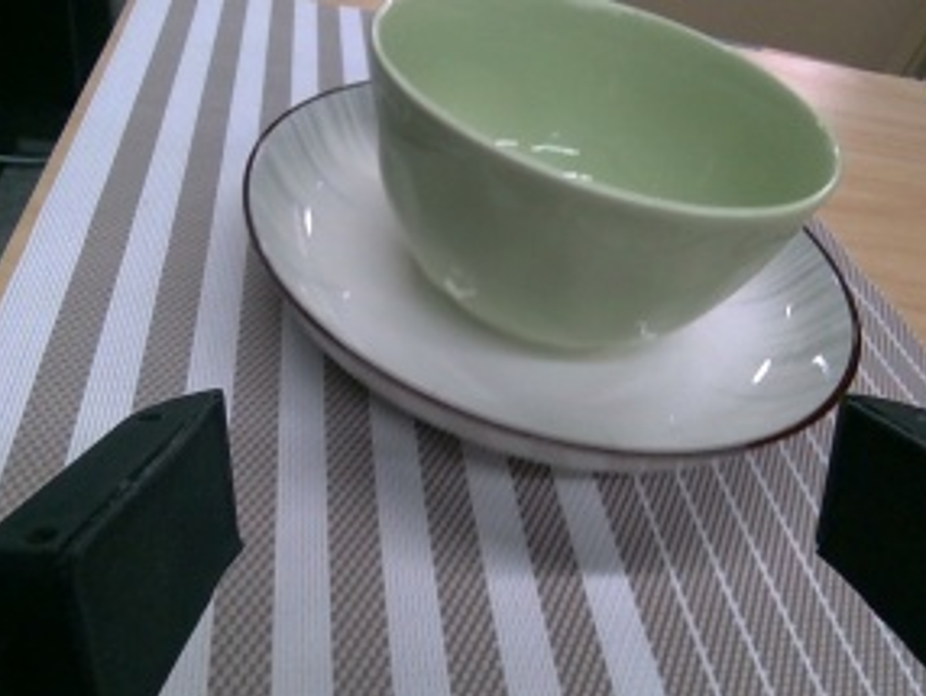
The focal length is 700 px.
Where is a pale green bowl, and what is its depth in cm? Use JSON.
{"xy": [610, 166], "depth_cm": 23.4}
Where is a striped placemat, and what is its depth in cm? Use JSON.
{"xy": [487, 616], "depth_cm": 14.8}
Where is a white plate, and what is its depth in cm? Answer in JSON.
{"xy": [707, 393], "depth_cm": 20.2}
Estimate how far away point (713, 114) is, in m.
0.213
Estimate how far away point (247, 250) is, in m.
0.214
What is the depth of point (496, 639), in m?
0.145
